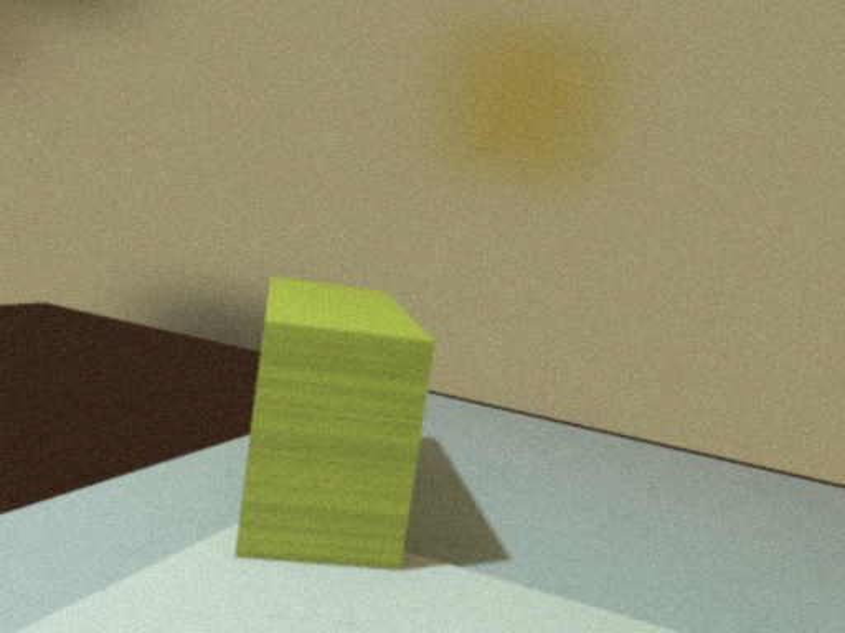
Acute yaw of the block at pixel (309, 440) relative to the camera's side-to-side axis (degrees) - 81 degrees
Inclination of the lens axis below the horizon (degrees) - 7 degrees
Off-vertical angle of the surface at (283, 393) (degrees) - 0 degrees
